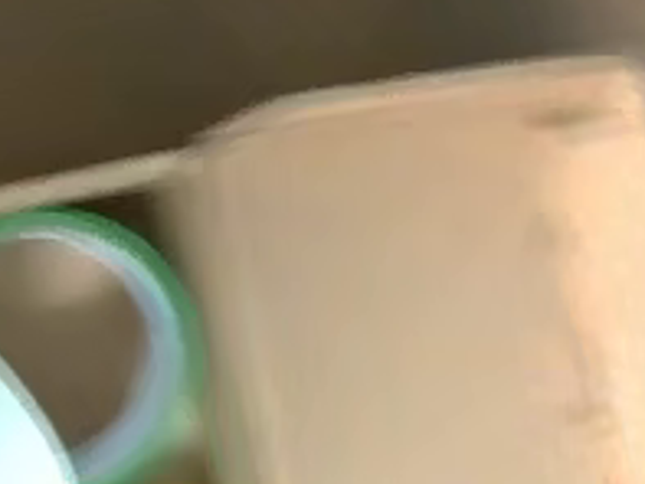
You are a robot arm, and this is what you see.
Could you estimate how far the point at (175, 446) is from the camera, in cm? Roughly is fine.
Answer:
Roughly 37 cm.
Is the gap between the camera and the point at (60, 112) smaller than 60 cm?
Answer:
Yep.
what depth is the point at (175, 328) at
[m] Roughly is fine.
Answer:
Roughly 0.32 m.
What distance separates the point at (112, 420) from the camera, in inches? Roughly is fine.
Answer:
Roughly 14 in.
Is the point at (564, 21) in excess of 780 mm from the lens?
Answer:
Nope.
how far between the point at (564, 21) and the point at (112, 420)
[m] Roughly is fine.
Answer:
Roughly 0.22 m.
